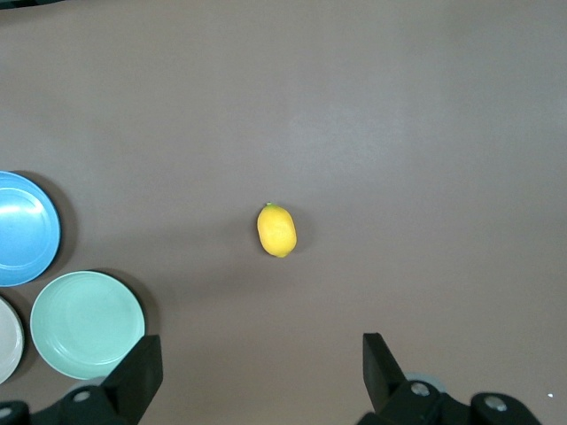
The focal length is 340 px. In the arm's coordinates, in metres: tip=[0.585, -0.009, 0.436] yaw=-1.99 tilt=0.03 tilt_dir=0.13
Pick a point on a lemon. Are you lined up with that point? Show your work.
Lemon: at (276, 229)
Spot straight below the gripper: (280, 231)
Gap right in the picture ≈ -0.005 m
Gap up in the picture ≈ 0.003 m
Picture right, in the arm's axes = (cos(yaw), sin(yaw)) = (cos(-1.99), sin(-1.99)) = (-0.407, -0.913)
Picture up, in the arm's axes = (-sin(yaw), cos(yaw)) = (0.913, -0.407)
Move = gap right × picture right + gap up × picture up = -0.005 × (-0.407, -0.913) + 0.003 × (0.913, -0.407) = (0.005, 0.003) m
Target = tip + move = (0.585, -0.009) + (0.005, 0.003) = (0.590, -0.006) m
Length of the move = √(0.005² + 0.003²) = 0.006 m
Lined up (within 0.02 m)? 0.006 < 0.02, so yes
